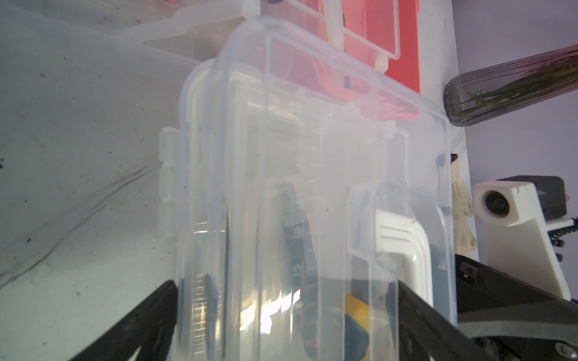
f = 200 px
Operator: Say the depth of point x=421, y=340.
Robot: 72 millimetres or so.
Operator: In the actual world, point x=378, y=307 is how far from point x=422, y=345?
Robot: Just about 57 millimetres.
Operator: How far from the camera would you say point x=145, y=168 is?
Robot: Roughly 143 millimetres.
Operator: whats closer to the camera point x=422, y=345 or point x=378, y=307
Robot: That would be point x=422, y=345.
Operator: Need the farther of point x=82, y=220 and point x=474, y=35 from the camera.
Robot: Point x=474, y=35 is further away.
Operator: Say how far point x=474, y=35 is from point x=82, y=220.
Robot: Close to 786 millimetres.
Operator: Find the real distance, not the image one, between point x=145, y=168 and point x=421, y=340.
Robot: My estimate is 175 millimetres.
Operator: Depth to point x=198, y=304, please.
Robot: I'd estimate 86 millimetres.
